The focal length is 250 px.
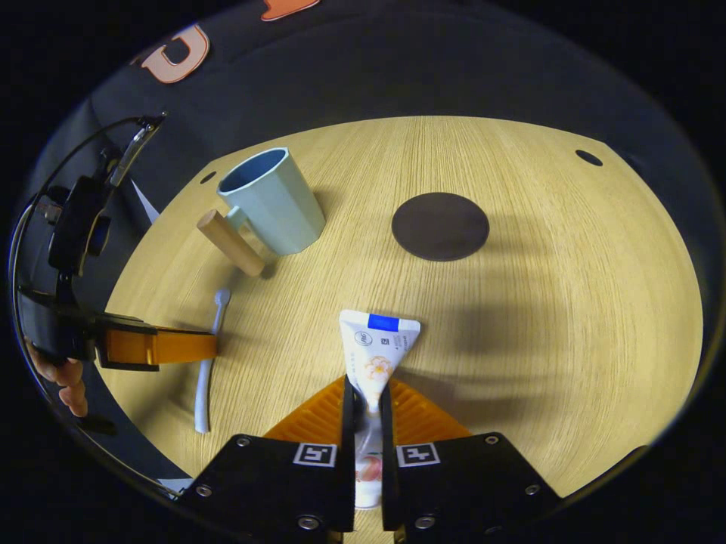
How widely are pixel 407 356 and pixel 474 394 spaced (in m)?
0.051

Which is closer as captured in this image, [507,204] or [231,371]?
[231,371]

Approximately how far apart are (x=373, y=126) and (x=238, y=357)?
1.474 feet

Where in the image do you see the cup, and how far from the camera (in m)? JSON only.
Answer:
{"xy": [271, 200], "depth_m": 0.156}

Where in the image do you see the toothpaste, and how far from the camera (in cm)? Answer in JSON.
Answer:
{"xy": [376, 351], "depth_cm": 12.7}

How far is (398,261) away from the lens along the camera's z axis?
18.1 centimetres

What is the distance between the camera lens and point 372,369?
0.121 meters

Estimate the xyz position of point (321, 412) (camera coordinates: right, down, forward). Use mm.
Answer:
(-19, 74, 94)

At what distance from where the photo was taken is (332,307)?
171mm

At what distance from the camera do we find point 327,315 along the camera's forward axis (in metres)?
0.168

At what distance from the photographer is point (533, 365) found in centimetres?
11.2

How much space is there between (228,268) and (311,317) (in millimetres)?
127

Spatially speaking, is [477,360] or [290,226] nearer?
[477,360]

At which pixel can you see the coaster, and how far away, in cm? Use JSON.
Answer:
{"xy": [440, 226], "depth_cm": 18.9}

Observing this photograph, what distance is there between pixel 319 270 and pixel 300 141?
37.1cm

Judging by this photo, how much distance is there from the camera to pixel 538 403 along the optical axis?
9.6 centimetres

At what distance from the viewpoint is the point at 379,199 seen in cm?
23.0

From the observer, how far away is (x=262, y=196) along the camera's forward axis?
0.488 feet

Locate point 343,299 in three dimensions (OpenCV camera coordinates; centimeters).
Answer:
(-1.4, 2.3, 17.3)

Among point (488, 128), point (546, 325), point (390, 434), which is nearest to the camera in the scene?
point (390, 434)
